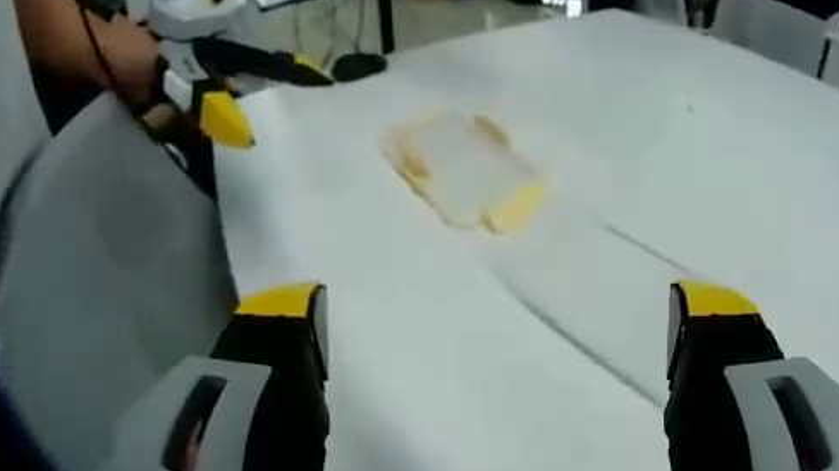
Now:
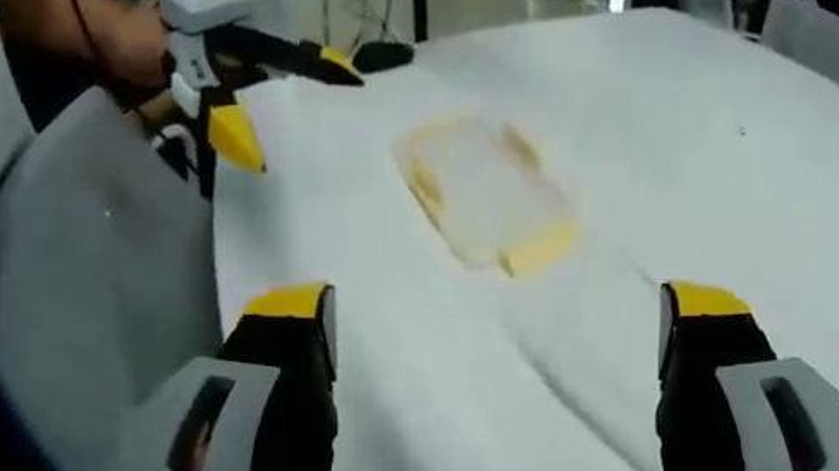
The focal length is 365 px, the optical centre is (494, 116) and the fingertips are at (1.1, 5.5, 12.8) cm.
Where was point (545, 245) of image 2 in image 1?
[523, 208]
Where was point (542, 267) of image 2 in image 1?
[523, 225]
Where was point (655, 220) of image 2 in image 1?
[620, 186]
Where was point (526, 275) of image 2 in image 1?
[509, 233]
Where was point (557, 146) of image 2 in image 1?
[527, 131]
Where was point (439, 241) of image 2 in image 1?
[426, 209]
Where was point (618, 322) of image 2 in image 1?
[596, 267]
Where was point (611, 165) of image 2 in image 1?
[575, 143]
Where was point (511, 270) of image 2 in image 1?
[494, 229]
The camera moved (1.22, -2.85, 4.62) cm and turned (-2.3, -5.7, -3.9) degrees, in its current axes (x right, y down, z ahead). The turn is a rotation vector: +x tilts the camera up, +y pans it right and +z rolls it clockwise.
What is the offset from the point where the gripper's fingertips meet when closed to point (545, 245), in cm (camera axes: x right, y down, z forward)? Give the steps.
Match in image 1: (523, 208)
Lens distortion: too large to triangulate
Depth ≈ 26.7 cm
Right of the camera ≈ 4.0 cm
Down from the camera ≈ 10.0 cm
Offset = (right, down, depth) - fingertips = (4.0, 10.0, 26.7) - (1.1, 5.5, 12.8) = (2.9, 4.5, 13.9) cm
Would closing now pinch that exact spot? no
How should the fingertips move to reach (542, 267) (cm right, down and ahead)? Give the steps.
Match in image 1: (523, 225)
Lens distortion: too large to triangulate
Depth ≈ 25.0 cm
Right of the camera ≈ 3.5 cm
Down from the camera ≈ 11.1 cm
Offset = (right, down, depth) - fingertips = (3.5, 11.1, 25.0) - (1.1, 5.5, 12.8) = (2.4, 5.6, 12.2) cm
Would closing now pinch that exact spot? no
